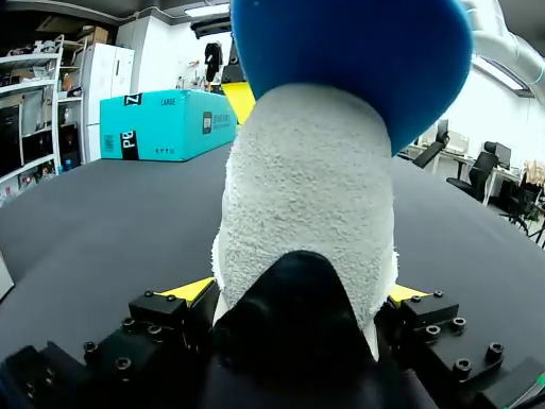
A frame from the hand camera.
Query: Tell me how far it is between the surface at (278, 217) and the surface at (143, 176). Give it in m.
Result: about 0.367 m
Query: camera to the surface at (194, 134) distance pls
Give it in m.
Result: about 0.475 m
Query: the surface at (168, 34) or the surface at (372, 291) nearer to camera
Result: the surface at (372, 291)
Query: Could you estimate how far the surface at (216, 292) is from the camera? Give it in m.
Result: about 0.099 m
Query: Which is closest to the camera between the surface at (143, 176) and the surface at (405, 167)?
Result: the surface at (143, 176)
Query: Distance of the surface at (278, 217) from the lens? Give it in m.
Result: about 0.068 m
